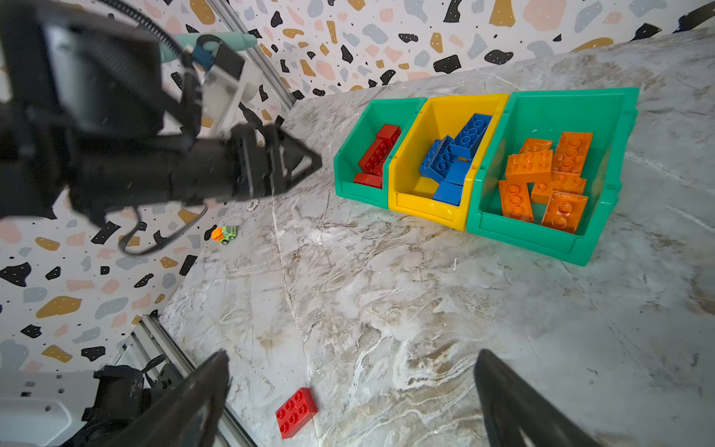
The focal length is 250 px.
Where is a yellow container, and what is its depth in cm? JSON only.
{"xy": [445, 114], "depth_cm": 40.8}
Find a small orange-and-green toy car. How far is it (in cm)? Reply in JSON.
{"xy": [222, 235], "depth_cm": 60.8}
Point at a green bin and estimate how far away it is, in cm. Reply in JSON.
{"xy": [540, 114], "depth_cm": 32.8}
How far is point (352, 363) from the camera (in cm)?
34.1
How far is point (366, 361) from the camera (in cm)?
33.3
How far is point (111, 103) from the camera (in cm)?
15.6
